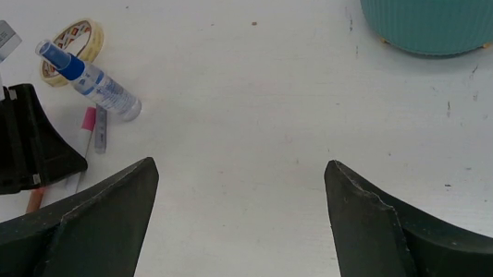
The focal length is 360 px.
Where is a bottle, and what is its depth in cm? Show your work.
Position in the image: (90, 81)
Opposite edges: (38, 46), (138, 113)
Span in pixels = √((138 - 38)² + (113 - 46)²) = 120 px
True span ≈ 12.8 cm
Depth = focal length · true span / span in pixels = 360 · 12.8 / 120 = 38.4 cm
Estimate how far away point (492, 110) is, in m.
0.305
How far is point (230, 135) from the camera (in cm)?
37.7
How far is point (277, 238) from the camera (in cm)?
32.0
